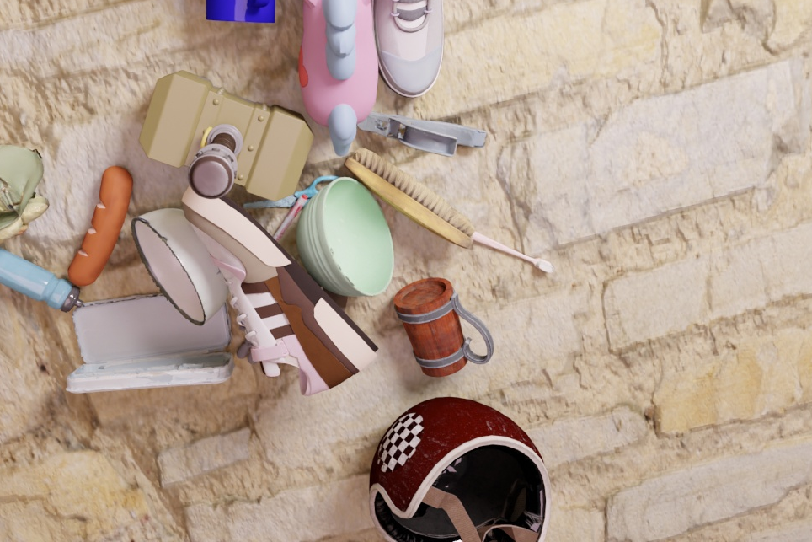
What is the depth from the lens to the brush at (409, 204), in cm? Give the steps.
Edges: (349, 155), (473, 241)
True size across the line of sight ≈ 19.2 cm
Size in pixels = √((473 - 349)² + (241 - 155)²) = 151 px
Focal length ≈ 770 px
Distance from the camera = focal length · true size / size in pixels = 770 · 19.2 / 151 = 97.9 cm
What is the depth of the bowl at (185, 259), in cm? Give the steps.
Edges: (146, 213), (211, 318)
True size across the line of sight ≈ 15.2 cm
Size in pixels = √((211 - 146)² + (318 - 213)²) = 123 px
Distance from the camera = focal length · true size / size in pixels = 770 · 15.2 / 123 = 95.2 cm
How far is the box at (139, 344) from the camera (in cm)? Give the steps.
Edges: (66, 379), (232, 367)
True size across the line of sight ≈ 21.4 cm
Size in pixels = √((232 - 66)² + (379 - 367)²) = 166 px
Distance from the camera = focal length · true size / size in pixels = 770 · 21.4 / 166 = 99.3 cm
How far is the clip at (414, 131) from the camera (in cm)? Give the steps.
Edges: (359, 122), (483, 147)
True size across the line of sight ≈ 15.6 cm
Size in pixels = √((483 - 359)² + (147 - 122)²) = 126 px
Distance from the camera = focal length · true size / size in pixels = 770 · 15.6 / 126 = 95.3 cm
